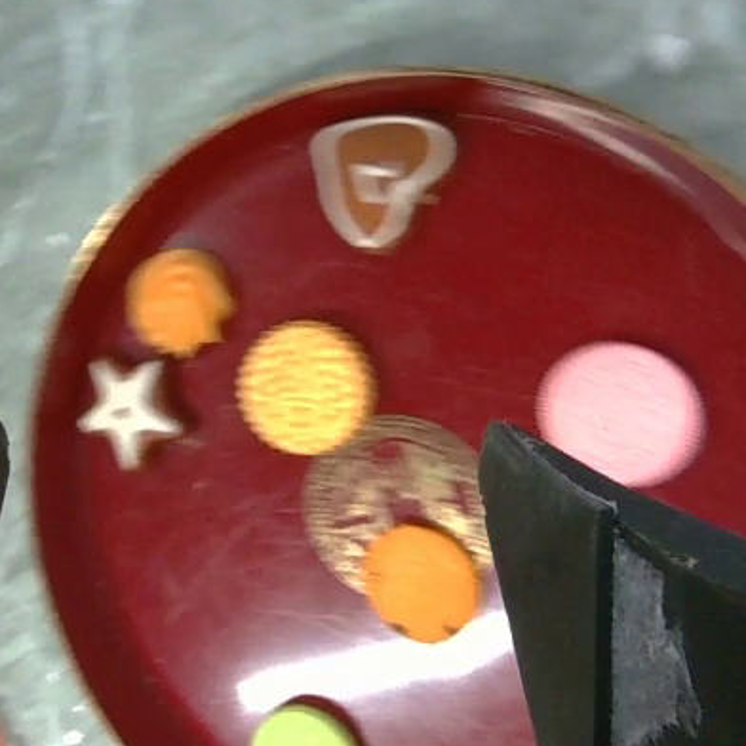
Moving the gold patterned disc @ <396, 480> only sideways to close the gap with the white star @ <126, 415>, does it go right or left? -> left
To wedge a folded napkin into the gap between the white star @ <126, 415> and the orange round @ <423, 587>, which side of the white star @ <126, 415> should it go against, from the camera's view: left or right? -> right
